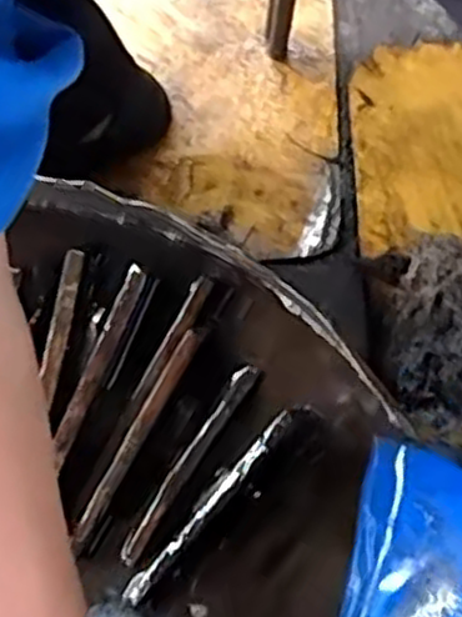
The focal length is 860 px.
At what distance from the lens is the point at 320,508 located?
0.468m

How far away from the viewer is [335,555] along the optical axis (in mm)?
461

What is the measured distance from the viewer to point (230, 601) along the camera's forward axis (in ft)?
1.525

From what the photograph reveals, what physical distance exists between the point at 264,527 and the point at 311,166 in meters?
0.506

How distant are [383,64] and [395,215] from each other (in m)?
0.162

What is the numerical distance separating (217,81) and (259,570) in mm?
606

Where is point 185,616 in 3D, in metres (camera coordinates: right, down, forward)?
(-0.023, 0.163, 0.465)

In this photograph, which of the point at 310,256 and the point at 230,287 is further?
the point at 310,256

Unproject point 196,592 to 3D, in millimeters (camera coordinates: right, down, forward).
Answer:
(-17, 152, 468)

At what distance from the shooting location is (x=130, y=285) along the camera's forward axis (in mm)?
481

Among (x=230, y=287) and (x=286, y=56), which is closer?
(x=230, y=287)

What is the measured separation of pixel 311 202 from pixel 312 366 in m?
0.429

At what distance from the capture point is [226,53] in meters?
0.937

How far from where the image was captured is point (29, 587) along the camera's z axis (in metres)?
0.285

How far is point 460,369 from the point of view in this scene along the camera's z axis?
778 mm

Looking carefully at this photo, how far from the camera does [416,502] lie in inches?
11.70

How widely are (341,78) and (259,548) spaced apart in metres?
0.592

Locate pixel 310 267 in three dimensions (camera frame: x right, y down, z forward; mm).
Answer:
(81, -41, 866)

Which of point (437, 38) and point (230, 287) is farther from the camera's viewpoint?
point (437, 38)

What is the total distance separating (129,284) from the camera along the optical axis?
1.578 feet

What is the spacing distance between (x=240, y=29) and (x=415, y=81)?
200 millimetres
